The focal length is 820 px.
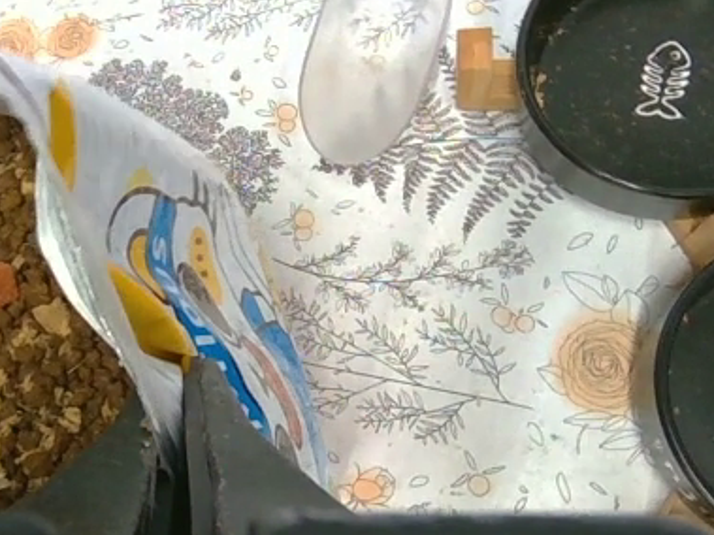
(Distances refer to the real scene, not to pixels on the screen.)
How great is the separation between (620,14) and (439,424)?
0.204 metres

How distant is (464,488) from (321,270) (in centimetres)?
12.1

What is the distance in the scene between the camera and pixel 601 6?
40.2 centimetres

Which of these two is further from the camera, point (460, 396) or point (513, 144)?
point (513, 144)

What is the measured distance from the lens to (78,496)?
0.081 metres

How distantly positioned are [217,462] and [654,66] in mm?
351

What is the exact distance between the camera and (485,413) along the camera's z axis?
387 millimetres

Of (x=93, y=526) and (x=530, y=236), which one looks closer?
(x=93, y=526)

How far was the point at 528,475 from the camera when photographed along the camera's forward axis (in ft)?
1.243

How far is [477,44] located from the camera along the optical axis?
1.254 feet

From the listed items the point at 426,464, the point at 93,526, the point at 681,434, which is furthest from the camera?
the point at 426,464

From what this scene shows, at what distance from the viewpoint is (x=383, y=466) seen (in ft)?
1.260

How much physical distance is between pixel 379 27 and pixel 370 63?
0.021 metres

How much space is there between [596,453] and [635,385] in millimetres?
35

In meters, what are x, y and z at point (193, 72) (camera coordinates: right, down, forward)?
(-0.091, -0.108, 0.445)

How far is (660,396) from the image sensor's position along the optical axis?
0.332 metres

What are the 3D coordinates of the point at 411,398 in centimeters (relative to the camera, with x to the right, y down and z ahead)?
(2.3, 6.1, 39.1)

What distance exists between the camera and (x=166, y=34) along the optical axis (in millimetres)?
452

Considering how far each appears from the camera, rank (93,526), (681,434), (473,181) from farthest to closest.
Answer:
(473,181) → (681,434) → (93,526)

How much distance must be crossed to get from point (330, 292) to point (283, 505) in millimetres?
324

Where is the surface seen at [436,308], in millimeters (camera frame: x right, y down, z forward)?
(35, 19, 401)

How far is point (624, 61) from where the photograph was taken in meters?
0.396

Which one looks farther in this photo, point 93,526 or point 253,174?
point 253,174
